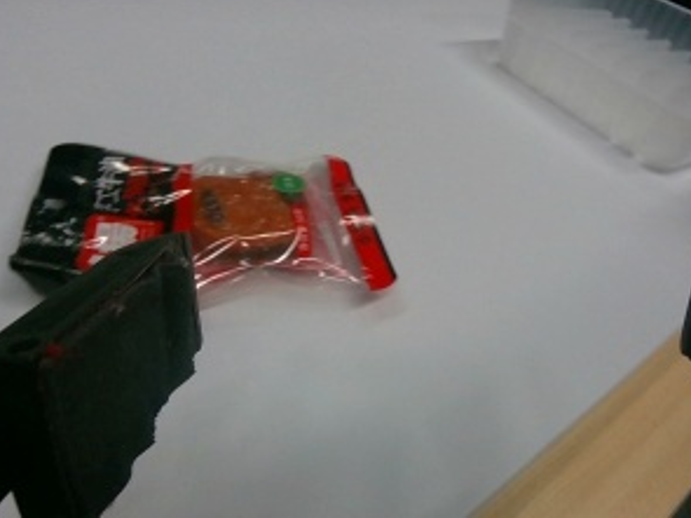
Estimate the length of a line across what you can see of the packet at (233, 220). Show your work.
Actual size ≈ 15.6 cm
Edges: (29, 211), (375, 227)
Apparent size = √((375 − 29)² + (227 − 211)²) = 346 px
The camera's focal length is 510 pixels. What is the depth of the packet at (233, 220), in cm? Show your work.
Distance from the camera = focal length × actual size / apparent size = 510 × 15.6 / 346 = 23.0 cm
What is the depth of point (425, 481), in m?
0.19
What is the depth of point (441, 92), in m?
0.45
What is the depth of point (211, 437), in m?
0.18
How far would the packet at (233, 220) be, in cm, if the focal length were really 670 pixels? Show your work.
Distance from the camera = focal length × actual size / apparent size = 670 × 15.6 / 346 = 30.2 cm
